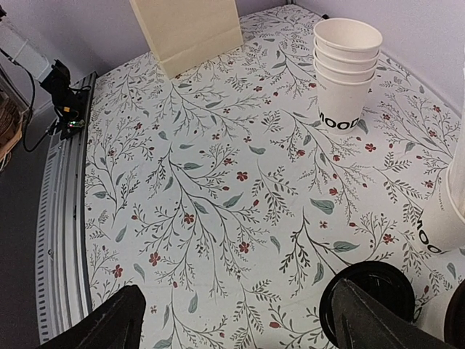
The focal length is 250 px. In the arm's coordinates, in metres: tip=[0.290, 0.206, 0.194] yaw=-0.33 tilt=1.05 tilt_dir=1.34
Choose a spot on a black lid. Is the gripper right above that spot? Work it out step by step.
Black lid: pixel (383, 281)
Where the gripper would land: (267, 312)
Offset right in the picture ≈ 0.114 m
Offset up in the picture ≈ 0.009 m
Picture right, in the arm's axes = (cos(yaw), sin(yaw)) = (cos(-0.33), sin(-0.33)) = (0.946, -0.324)
Picture up, in the arm's axes = (-sin(yaw), cos(yaw)) = (0.324, 0.946)
Move = offset right · picture right + offset up · picture up = 0.114 · (0.946, -0.324) + 0.009 · (0.324, 0.946) = (0.111, -0.028) m
Goal = tip + move = (0.290, 0.206) + (0.111, -0.028) = (0.401, 0.178) m
Length of the move = √(0.111² + (-0.028)²) = 0.114 m
Lined up (within 0.02 m)? 0.114 ≥ 0.02, so no
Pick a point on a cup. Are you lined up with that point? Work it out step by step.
Cup: pixel (341, 99)
Where the gripper would land: (267, 312)
Offset right in the picture ≈ 0.126 m
Offset up in the picture ≈ 0.233 m
Picture right, in the arm's axes = (cos(yaw), sin(yaw)) = (cos(-0.33), sin(-0.33)) = (0.946, -0.324)
Picture up, in the arm's axes = (-sin(yaw), cos(yaw)) = (0.324, 0.946)
Move = offset right · picture right + offset up · picture up = 0.126 · (0.946, -0.324) + 0.233 · (0.324, 0.946) = (0.195, 0.180) m
Goal = tip + move = (0.290, 0.206) + (0.195, 0.180) = (0.485, 0.386) m
Length of the move = √(0.195² + 0.180²) = 0.265 m
Lined up (within 0.02 m)? 0.265 ≥ 0.02, so no
